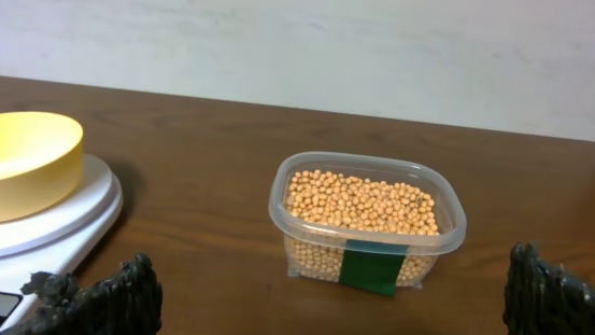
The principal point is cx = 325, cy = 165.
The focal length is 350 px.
What move, in cm along the camera axes (x right, y up, z backward), would bring the gripper's fingertips exactly to the green label?
(3.6, -4.9, -18.1)
